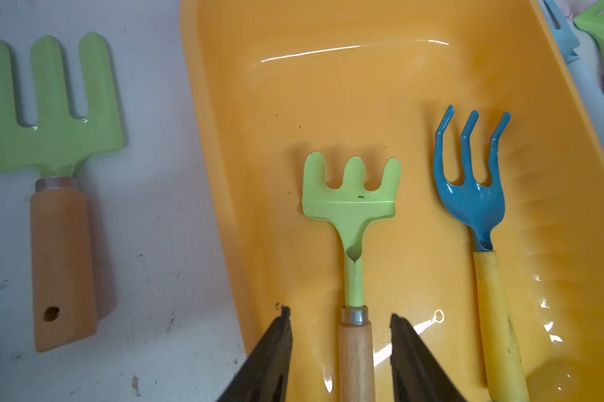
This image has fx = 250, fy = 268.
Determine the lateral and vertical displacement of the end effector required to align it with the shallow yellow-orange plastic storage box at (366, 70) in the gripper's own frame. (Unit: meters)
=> It's 0.026m right and 0.079m up.
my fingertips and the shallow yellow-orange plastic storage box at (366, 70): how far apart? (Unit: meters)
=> That's about 0.200m.
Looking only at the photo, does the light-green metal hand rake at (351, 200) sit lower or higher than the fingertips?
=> In the photo, the light-green metal hand rake at (351, 200) appears higher than the fingertips.
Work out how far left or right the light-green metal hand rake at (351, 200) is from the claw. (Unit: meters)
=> 0.010m right, more or less.
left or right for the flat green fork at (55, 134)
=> Left for the flat green fork at (55, 134).
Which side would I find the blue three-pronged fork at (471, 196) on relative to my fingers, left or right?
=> Right, that's it.
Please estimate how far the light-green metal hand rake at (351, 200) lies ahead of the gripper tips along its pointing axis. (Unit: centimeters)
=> The light-green metal hand rake at (351, 200): 10.0cm.
